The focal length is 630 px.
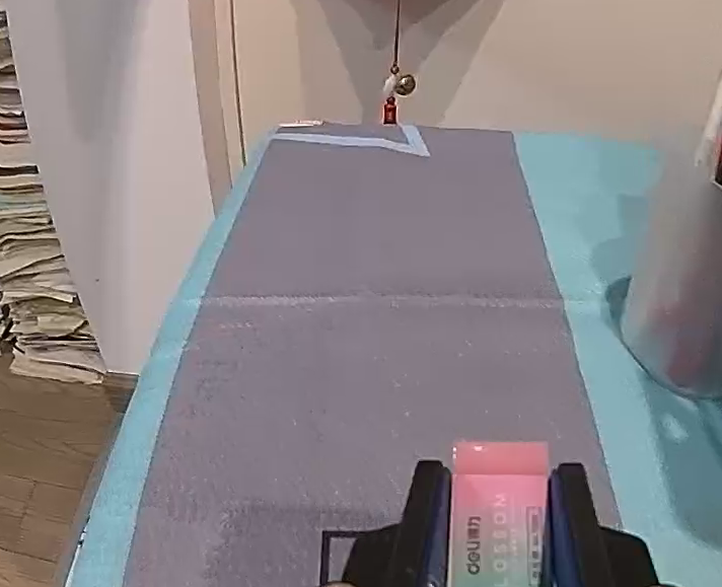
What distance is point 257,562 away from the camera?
0.184 metres

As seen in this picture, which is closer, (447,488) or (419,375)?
(447,488)

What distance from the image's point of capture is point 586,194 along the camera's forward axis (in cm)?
35.5

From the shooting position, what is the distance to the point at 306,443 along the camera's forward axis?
221 millimetres

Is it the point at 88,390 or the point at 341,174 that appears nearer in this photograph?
the point at 341,174

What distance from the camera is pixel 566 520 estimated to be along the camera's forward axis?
0.093m

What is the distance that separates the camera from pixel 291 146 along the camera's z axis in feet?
1.340

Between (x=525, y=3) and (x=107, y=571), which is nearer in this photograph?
(x=107, y=571)

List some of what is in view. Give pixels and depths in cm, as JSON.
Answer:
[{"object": "mat", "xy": [343, 313], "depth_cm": 27.4}, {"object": "pink-and-green eraser", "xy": [500, 541], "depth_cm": 10.3}, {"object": "pen cup", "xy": [718, 283], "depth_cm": 19.4}]

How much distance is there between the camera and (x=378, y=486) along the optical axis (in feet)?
0.672

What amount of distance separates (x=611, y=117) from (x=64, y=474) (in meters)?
0.871

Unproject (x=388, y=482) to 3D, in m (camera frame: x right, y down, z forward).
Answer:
(0.008, 0.064, 0.206)

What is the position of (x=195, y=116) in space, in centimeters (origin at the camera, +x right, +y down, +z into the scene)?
(-17.5, -17.9, 60.6)

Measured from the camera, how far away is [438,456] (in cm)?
21.3

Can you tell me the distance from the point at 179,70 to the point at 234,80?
0.260 ft

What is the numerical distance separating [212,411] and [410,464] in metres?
0.079

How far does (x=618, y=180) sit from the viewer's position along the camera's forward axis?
14.56 inches

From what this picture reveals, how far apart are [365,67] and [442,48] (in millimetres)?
81
